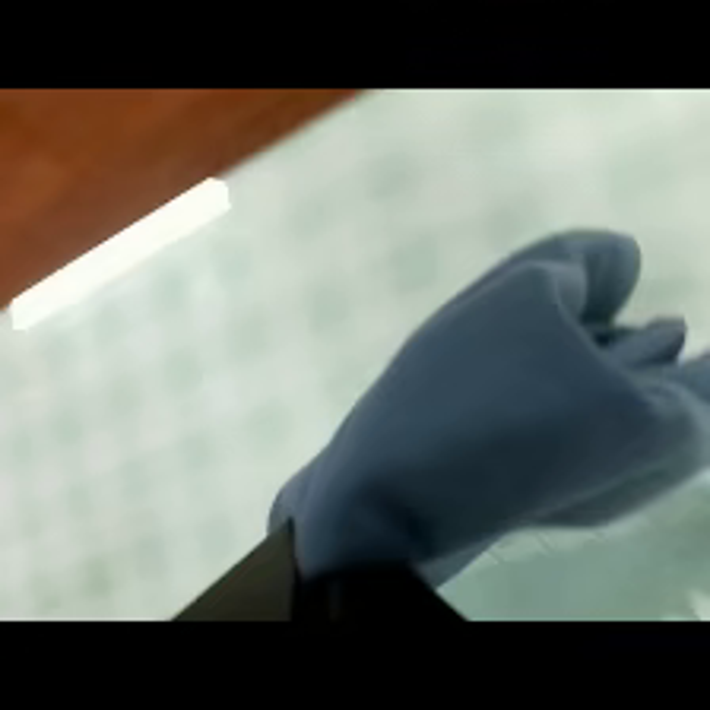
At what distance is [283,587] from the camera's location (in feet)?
0.483
